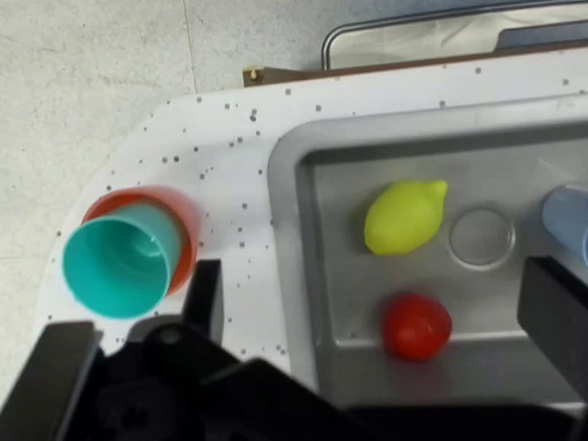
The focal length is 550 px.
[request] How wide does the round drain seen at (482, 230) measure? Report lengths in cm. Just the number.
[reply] 4.0
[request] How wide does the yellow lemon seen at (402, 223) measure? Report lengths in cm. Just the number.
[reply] 4.5
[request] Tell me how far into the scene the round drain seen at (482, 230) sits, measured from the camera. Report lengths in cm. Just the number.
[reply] 34.8
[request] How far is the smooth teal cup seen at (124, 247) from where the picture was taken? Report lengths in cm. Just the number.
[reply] 29.4
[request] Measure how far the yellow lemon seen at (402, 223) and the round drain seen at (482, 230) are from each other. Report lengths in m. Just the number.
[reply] 0.055
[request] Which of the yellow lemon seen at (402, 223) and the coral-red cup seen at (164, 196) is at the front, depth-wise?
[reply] coral-red cup
